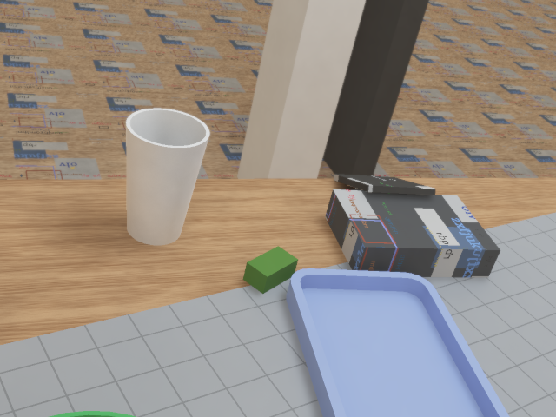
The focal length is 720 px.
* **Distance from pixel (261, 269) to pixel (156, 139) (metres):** 0.145
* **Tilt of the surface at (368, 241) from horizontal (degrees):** 0
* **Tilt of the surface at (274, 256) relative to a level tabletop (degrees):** 0
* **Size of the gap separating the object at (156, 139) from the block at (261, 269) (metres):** 0.071
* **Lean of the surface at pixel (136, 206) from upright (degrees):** 6
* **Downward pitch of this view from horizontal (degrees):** 31
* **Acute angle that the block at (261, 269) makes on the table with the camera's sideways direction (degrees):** 50
